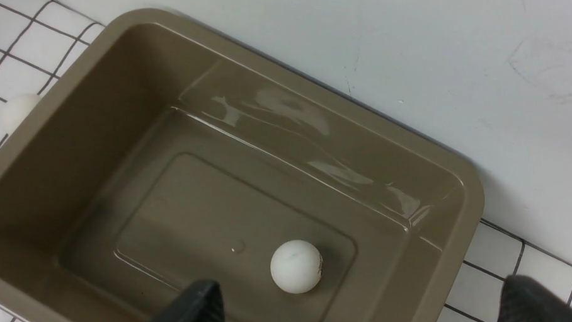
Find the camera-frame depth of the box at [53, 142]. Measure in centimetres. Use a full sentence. The camera sees the box at [53, 142] at a depth of 42.1 cm.
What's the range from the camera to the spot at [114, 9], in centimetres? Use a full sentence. From where the picture was taken, the spot at [114, 9] is about 52.1 cm away.
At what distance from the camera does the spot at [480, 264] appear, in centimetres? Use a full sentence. The camera sees the spot at [480, 264] at a depth of 46.4 cm.
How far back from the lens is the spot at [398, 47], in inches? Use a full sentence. The z-distance from the camera to the spot at [398, 47] is 13.7 in.
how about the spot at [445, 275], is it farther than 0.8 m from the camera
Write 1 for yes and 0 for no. 0
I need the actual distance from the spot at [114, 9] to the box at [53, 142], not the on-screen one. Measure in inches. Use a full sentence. The estimated distance from the box at [53, 142] to the spot at [114, 9] is 6.1 in.
